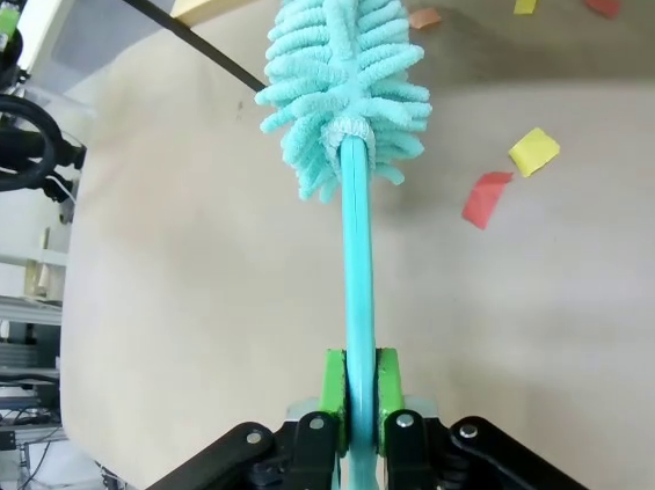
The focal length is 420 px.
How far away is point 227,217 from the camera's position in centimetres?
40.5

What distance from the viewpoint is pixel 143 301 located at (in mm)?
465

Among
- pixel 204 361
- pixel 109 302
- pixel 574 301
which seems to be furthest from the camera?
pixel 109 302

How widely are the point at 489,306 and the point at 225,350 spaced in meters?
0.24

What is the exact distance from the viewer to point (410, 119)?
149 millimetres

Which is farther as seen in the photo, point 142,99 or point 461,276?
point 142,99

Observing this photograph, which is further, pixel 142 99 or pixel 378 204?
pixel 142 99

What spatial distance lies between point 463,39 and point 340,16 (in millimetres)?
203

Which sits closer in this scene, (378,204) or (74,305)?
(378,204)

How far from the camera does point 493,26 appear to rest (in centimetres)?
28.8

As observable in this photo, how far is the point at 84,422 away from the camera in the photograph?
52.4cm

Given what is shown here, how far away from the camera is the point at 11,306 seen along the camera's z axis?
1.81 meters

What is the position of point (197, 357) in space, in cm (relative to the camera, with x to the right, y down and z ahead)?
(-13.0, 11.2, 40.0)

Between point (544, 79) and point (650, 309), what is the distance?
0.571ft

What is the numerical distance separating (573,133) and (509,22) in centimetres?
10.8

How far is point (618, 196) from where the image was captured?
22.5 cm

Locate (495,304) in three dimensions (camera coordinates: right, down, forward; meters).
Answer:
(0.110, 0.038, 0.260)

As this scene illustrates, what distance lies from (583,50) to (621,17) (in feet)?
0.16

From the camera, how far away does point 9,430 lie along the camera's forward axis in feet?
4.88

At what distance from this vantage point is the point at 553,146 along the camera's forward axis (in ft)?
0.83

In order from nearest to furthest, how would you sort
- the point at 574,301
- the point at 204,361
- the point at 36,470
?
the point at 574,301
the point at 204,361
the point at 36,470

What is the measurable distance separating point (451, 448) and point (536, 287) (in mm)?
190

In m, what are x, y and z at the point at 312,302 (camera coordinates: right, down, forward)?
(-0.012, 0.046, 0.337)
